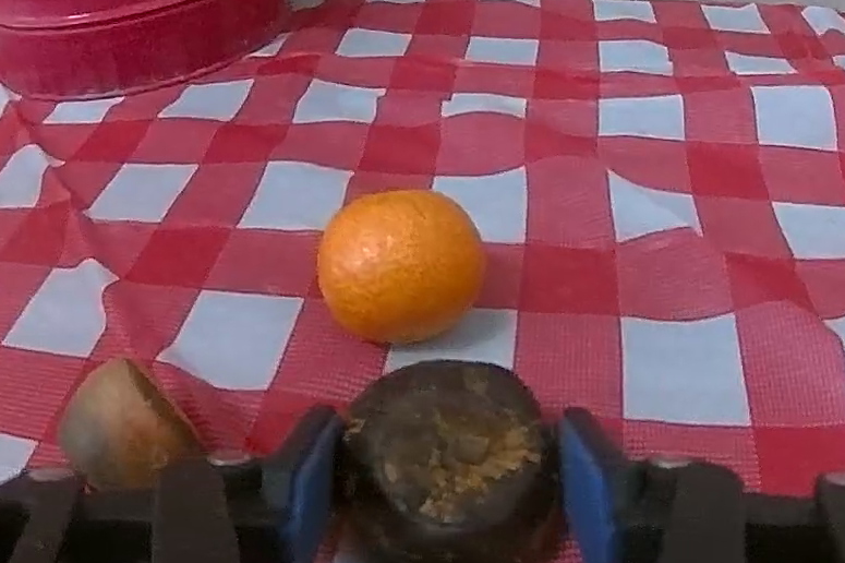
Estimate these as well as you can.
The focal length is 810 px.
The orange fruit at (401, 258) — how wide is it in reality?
0.038 m

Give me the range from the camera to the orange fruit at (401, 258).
0.178 m

